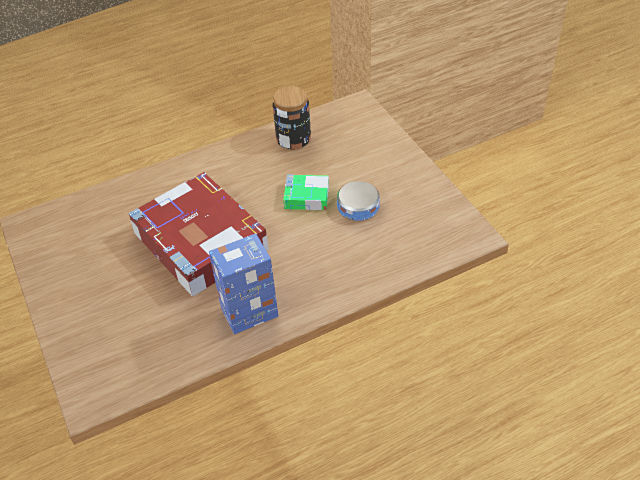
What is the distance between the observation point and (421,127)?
2751mm

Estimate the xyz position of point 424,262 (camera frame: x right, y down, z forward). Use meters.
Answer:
(0.197, 0.042, 1.499)

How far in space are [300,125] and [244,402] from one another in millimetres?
935

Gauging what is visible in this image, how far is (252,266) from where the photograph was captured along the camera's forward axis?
4.270 ft

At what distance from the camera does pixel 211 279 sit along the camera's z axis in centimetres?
147.2

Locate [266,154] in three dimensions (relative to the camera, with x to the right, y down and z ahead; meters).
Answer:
(-0.116, -0.185, 1.721)

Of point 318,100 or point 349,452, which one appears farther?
point 318,100

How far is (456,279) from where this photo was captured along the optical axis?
2538 mm

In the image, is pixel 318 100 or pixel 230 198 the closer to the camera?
pixel 230 198

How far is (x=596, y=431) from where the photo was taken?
7.100ft

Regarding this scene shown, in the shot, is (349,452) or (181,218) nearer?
(181,218)

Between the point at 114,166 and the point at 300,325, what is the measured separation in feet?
5.80

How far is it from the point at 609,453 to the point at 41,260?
1.53 meters

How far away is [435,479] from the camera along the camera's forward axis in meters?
2.09

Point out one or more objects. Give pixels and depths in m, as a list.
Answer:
- can (358, 201): 1.565 m

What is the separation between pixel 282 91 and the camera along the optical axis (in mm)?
1674

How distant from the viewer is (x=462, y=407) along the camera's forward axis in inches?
87.79

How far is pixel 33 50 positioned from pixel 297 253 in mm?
2467
